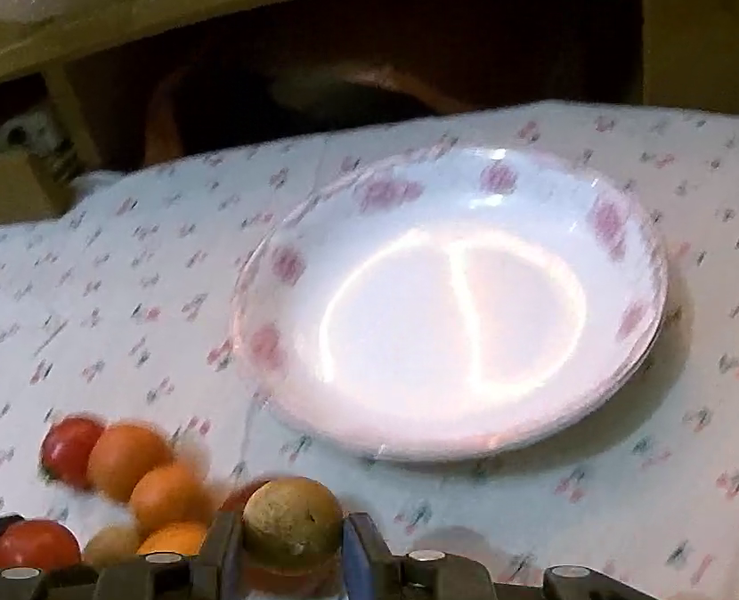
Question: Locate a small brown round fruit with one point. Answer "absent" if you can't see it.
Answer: (292, 520)

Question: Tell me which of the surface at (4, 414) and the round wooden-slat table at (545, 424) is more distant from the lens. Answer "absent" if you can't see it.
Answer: absent

